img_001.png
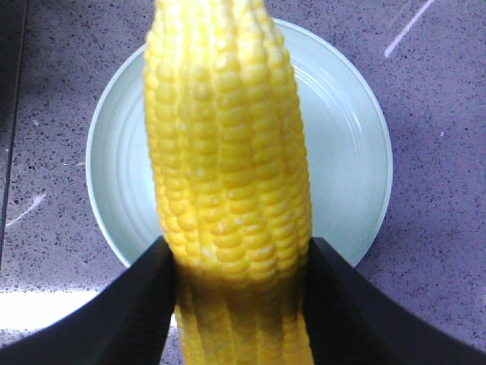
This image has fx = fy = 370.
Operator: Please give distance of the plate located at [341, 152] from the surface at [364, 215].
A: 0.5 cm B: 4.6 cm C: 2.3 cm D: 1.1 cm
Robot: B
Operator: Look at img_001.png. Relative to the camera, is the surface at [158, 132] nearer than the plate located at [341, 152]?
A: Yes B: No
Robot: A
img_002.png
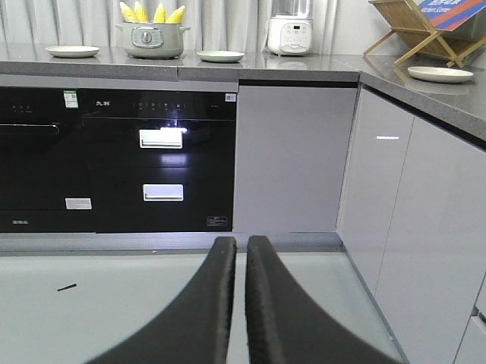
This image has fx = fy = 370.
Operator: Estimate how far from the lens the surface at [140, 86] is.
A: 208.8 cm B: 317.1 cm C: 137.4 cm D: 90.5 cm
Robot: C
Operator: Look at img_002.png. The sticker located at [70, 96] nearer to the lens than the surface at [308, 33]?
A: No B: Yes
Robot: B
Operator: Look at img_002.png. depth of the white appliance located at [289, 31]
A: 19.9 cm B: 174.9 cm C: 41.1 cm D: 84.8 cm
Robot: B
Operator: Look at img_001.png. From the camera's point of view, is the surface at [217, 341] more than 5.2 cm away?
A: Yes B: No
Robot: A
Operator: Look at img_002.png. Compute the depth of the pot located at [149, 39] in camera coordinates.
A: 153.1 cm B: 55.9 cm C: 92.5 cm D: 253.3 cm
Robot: A
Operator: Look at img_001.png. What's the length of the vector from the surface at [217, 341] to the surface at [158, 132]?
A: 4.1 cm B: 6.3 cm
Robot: B
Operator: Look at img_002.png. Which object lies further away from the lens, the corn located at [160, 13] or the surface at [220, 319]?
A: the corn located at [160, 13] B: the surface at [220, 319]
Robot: A
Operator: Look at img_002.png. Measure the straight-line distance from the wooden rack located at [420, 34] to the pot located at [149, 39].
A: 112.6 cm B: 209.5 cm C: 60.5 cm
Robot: A
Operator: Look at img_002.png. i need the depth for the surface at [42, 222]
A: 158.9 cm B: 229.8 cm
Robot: A
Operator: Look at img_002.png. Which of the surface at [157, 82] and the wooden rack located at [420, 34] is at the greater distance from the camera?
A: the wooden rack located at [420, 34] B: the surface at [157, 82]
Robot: A
